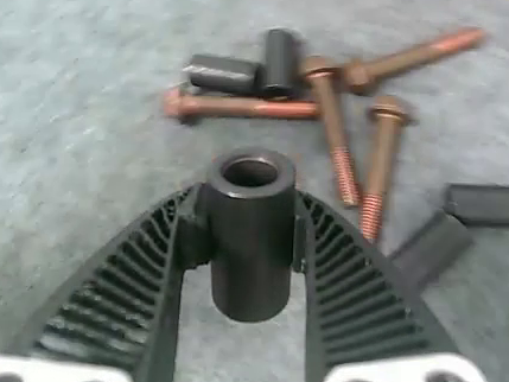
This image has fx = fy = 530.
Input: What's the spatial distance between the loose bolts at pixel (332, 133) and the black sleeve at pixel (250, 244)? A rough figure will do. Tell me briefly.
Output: Around 136mm, point to point.
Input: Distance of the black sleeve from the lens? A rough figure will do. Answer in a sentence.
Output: It's roughly 118mm from the lens.
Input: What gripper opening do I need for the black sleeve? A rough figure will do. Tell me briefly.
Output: Just about 19mm.
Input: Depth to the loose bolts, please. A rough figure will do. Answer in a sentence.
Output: Its depth is about 250mm.
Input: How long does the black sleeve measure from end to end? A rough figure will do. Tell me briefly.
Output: 43mm end to end.
